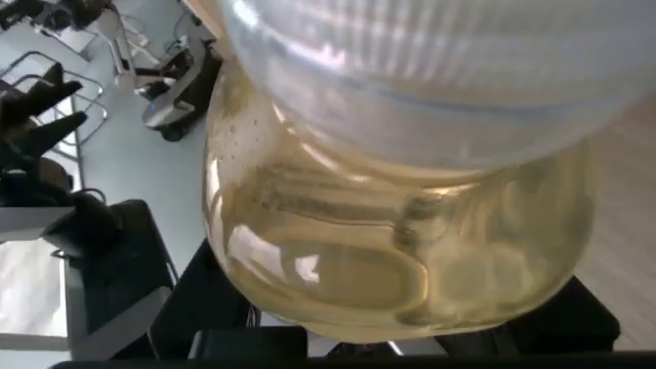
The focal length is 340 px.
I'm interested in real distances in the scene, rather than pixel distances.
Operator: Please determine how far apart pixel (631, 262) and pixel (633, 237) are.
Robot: 0.026 m.
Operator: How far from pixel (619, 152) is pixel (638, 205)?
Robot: 0.066 m.
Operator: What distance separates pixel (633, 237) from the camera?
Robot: 0.329 m.
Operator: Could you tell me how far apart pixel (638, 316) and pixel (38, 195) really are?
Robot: 0.604 m.
